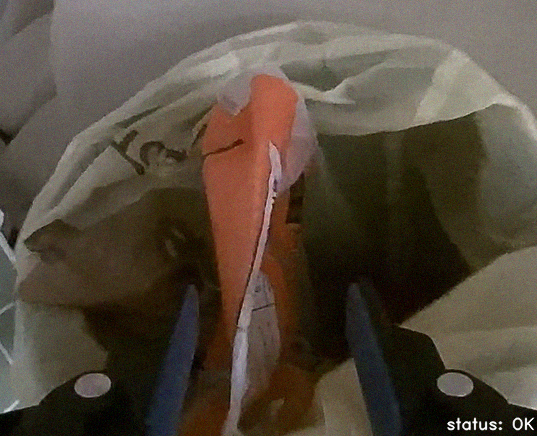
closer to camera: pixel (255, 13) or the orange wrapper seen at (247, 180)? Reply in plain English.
The orange wrapper seen at (247, 180), by the look of it.
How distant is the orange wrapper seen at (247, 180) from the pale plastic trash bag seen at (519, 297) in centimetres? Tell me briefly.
Best guess: 9.2 cm.
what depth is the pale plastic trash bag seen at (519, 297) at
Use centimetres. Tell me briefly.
About 13.7 cm.
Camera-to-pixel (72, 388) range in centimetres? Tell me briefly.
Around 7.8 cm.
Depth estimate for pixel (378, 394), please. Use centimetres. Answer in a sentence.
It's roughly 9.1 cm from the lens.
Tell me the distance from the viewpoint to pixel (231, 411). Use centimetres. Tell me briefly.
Estimated at 12.2 cm.
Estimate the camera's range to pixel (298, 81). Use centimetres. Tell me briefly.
22.6 cm from the camera.
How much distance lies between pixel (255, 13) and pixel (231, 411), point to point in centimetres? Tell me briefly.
~19.5 cm
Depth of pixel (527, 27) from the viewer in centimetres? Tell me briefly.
Close to 16.3 cm.
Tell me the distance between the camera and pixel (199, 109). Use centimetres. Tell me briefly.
22.6 cm or so.
